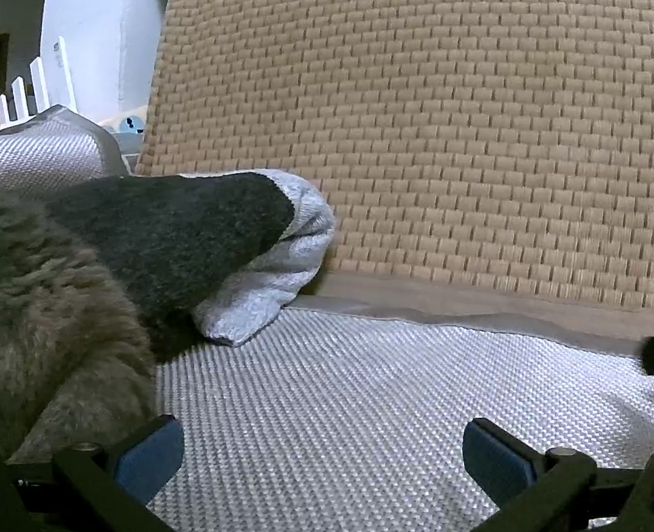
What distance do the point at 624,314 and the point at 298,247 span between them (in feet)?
0.877

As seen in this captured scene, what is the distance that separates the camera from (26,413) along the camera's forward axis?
15.0 cm

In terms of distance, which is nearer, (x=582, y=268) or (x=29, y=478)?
(x=29, y=478)

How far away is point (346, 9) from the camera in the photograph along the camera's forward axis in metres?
0.423

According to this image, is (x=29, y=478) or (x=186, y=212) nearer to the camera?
(x=29, y=478)

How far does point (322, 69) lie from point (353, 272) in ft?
0.654

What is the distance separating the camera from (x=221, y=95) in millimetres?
493

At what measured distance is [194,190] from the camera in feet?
1.108

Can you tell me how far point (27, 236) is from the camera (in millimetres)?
182

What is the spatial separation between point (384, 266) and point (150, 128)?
31.6 cm

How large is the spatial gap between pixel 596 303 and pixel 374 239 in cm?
19.9

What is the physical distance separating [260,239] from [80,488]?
27.4 centimetres

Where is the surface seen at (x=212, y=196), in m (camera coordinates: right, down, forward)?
(-0.082, -0.051, 0.332)

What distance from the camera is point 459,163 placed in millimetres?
382

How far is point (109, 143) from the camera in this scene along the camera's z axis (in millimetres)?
464

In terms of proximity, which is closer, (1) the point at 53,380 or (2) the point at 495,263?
(1) the point at 53,380

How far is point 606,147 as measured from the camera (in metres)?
0.322

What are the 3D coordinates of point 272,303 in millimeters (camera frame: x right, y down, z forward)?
(-44, 30, 383)

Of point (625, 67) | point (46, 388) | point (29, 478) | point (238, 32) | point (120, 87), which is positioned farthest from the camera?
point (120, 87)

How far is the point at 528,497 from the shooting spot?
2.95 inches

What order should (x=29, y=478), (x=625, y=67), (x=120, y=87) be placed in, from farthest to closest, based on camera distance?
(x=120, y=87), (x=625, y=67), (x=29, y=478)

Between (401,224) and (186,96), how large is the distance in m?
0.291

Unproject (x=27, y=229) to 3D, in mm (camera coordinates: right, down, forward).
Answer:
(-135, -18, 184)
